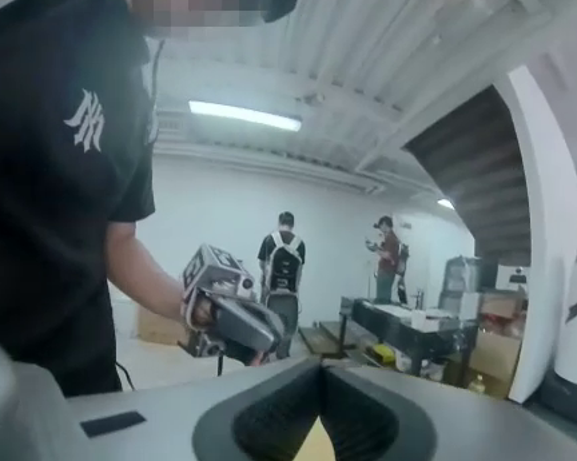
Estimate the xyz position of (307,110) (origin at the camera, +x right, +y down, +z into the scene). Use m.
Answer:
(0.195, -1.427, 2.239)

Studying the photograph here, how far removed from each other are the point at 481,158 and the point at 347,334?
9.096 feet

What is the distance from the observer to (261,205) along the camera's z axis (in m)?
3.246

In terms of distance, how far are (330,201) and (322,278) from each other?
1331 mm

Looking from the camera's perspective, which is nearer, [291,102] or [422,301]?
[422,301]

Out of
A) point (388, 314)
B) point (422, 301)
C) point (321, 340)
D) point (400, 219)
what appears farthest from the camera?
point (400, 219)

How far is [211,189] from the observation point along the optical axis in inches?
125.11

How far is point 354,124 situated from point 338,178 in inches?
36.06

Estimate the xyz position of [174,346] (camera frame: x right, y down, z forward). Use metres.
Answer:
(-1.416, 1.337, 2.061)

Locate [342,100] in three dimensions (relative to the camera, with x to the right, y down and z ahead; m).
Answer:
(0.498, -1.306, 1.815)

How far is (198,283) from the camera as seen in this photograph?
0.251 m

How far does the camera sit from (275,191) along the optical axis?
3.308m

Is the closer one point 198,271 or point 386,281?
point 198,271

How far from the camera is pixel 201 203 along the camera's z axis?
123.03 inches

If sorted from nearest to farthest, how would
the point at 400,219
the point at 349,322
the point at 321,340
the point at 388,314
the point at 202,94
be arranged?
the point at 388,314
the point at 202,94
the point at 321,340
the point at 349,322
the point at 400,219

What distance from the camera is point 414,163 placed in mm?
2453

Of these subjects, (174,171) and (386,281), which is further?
(174,171)

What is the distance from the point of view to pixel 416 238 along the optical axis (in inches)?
140.76

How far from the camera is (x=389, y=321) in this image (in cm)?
97.9

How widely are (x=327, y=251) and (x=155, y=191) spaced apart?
9.822 ft

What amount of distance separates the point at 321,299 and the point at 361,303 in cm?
190.9

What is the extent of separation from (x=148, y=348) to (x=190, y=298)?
8.448 ft

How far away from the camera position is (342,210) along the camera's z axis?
3.426 metres
